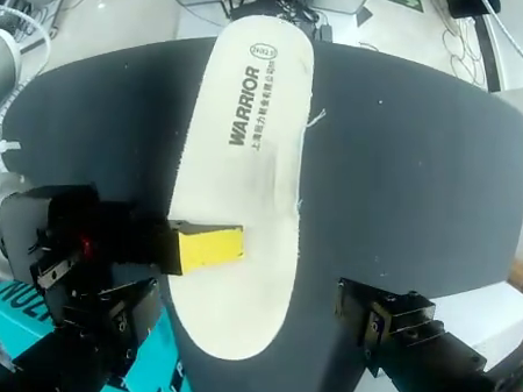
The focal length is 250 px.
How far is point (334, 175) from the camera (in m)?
0.30
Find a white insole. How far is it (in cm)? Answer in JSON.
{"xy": [241, 162], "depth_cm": 14.1}
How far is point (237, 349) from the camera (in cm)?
15.7
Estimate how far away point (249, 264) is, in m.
0.15
